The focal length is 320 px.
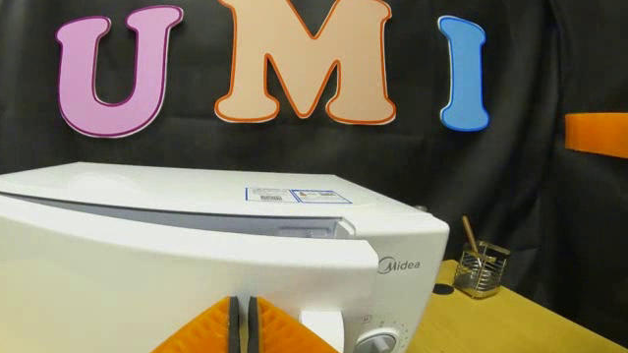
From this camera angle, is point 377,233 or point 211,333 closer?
point 211,333

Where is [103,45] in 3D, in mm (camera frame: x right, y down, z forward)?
(-418, -311, 488)

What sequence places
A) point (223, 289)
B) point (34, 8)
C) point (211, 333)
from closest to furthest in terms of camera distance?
point (211, 333), point (223, 289), point (34, 8)

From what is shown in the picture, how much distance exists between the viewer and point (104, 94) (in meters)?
0.506

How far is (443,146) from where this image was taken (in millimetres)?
640

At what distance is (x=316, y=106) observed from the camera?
21.97 inches

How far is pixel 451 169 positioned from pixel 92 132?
0.772 meters

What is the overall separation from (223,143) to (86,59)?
372 mm

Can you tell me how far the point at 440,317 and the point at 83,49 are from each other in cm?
90.2

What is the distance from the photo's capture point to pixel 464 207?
679 mm

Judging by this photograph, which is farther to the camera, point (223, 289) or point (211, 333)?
point (223, 289)

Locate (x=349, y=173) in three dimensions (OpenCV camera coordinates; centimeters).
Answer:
(6.8, -0.6, 59.7)

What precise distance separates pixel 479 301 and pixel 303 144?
477mm

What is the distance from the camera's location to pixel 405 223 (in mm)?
196

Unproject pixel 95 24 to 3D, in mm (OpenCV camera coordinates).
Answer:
(-444, -376, 475)

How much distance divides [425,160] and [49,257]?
645mm

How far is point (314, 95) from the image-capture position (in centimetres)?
55.0

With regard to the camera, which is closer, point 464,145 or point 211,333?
point 211,333

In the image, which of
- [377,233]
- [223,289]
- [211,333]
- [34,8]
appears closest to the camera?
[211,333]

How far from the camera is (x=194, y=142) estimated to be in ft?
1.768

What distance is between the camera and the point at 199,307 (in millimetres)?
132

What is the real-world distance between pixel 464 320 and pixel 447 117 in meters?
0.443

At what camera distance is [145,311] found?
0.421ft
